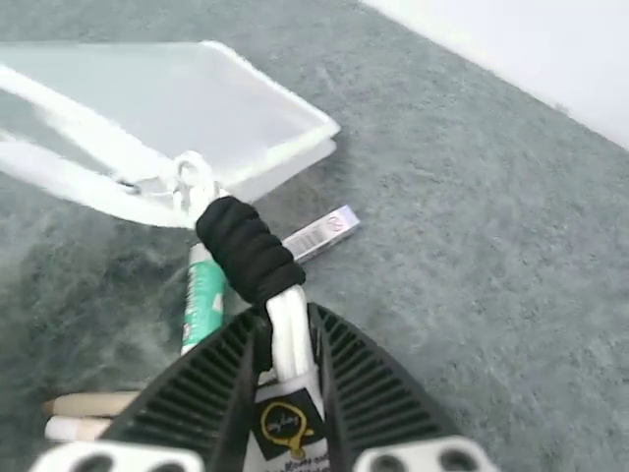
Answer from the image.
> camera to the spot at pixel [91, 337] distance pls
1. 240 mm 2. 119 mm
1
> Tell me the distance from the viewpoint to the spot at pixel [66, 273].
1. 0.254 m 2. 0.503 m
1
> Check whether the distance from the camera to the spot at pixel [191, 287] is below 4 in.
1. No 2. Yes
1
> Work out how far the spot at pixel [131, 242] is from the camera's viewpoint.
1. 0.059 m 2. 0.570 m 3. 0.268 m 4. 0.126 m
3
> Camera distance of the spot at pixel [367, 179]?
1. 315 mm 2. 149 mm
1
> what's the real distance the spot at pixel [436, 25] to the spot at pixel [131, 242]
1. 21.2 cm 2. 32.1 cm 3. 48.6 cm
2
